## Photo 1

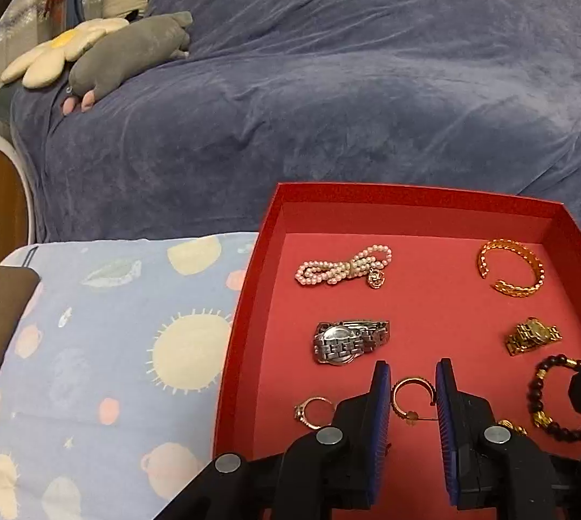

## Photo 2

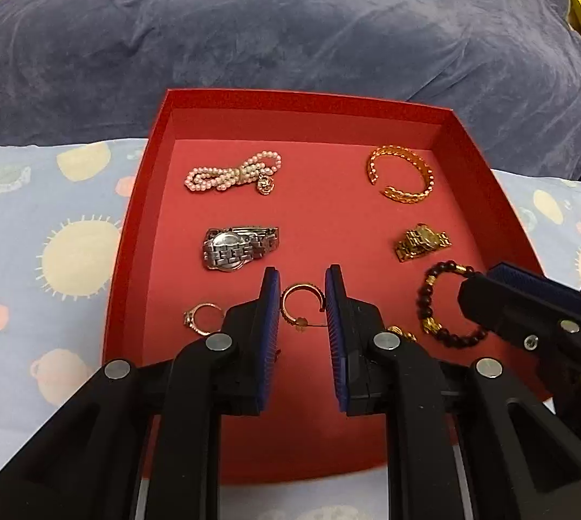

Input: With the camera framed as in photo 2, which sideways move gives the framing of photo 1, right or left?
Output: left
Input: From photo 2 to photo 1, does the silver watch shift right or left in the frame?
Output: right
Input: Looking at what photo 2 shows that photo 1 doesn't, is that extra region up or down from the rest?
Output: down
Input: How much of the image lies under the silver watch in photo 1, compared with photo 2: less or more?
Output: less
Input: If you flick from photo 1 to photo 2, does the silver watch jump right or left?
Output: left
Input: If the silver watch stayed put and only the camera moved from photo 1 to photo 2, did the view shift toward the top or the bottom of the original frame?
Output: the bottom
